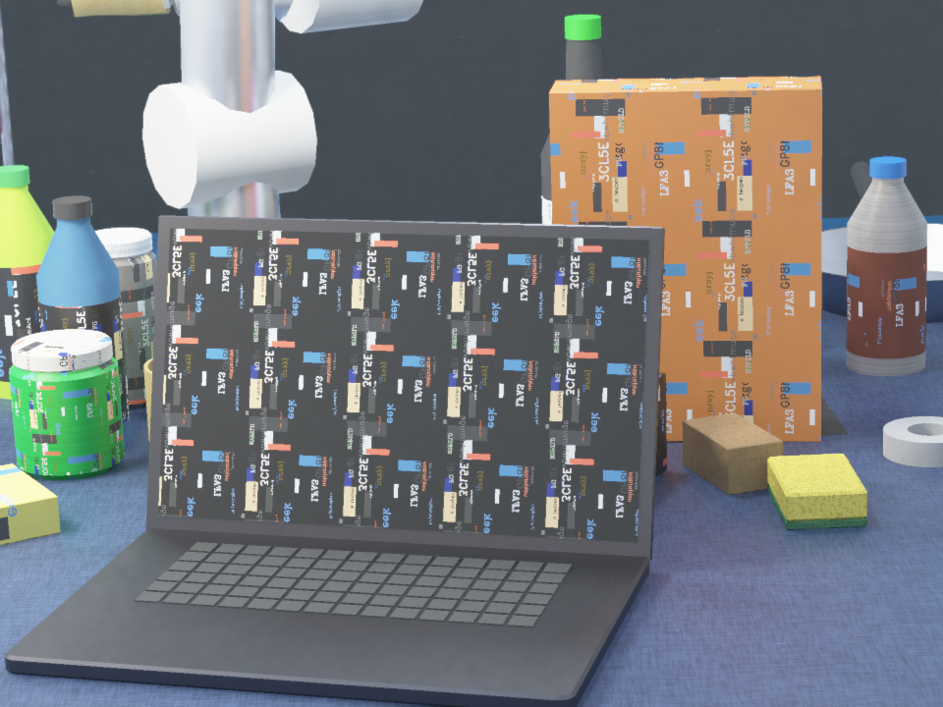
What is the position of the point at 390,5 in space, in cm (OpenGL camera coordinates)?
(-7.7, 33.2, -234.5)

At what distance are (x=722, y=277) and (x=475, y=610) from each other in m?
0.435

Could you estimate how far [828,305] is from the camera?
7.432 ft

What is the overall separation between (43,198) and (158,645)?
4188mm

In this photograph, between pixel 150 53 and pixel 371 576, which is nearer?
pixel 371 576

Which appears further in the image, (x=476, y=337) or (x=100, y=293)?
(x=100, y=293)

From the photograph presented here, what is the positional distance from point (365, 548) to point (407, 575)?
6.5 cm

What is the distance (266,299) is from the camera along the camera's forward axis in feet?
5.570

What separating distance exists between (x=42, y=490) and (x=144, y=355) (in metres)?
0.296

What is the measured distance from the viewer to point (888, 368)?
2061mm

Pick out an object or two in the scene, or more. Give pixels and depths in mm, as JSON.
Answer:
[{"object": "box", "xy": [719, 227], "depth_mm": 1857}, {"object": "laptop", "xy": [384, 464], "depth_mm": 1674}]

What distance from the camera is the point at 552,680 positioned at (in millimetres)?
1431

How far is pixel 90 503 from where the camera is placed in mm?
1812

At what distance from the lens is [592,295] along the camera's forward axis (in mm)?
1639

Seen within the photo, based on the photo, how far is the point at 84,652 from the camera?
1.499 meters

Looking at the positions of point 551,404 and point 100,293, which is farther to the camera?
point 100,293

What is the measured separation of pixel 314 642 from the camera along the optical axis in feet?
4.925

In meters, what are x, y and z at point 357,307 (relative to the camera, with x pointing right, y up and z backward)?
(-0.078, 0.031, -1.681)
